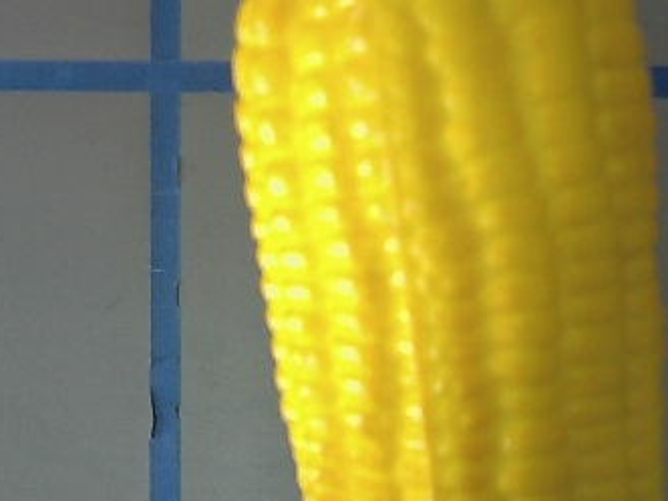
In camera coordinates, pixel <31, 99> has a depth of 0.314 m.
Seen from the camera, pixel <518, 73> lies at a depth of 0.097 m.
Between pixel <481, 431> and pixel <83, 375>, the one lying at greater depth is pixel <83, 375>.
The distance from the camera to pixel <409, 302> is 0.100 m.
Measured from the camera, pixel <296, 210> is 0.104 m away.
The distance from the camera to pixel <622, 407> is 0.106 m.
